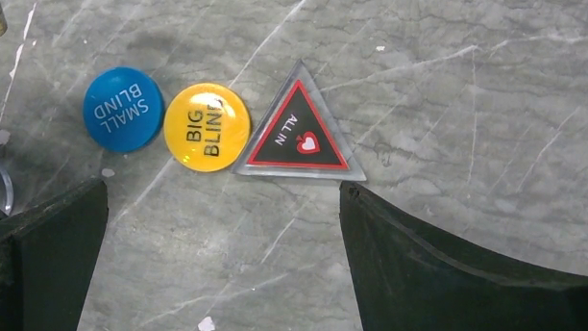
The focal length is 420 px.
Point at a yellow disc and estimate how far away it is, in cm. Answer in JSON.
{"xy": [208, 124], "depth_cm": 23.4}
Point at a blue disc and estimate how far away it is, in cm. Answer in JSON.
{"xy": [123, 104], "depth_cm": 24.5}
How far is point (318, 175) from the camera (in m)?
0.223
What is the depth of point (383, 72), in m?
0.220
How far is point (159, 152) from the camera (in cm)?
24.6
